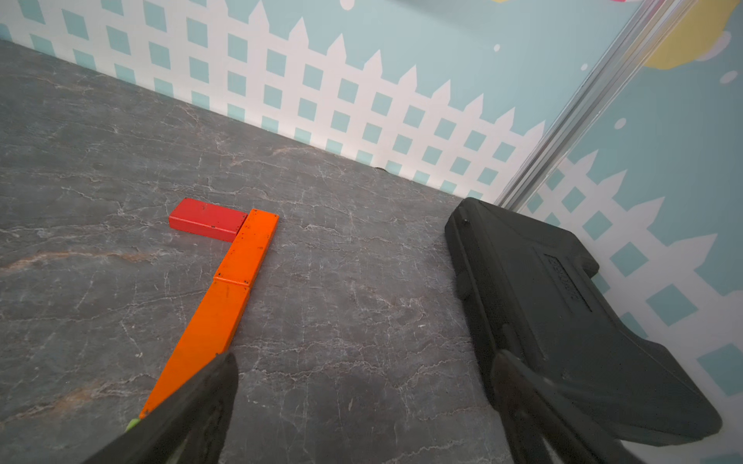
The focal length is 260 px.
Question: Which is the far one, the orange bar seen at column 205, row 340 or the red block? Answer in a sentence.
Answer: The red block lies farther out.

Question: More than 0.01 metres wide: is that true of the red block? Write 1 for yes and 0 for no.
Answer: 1

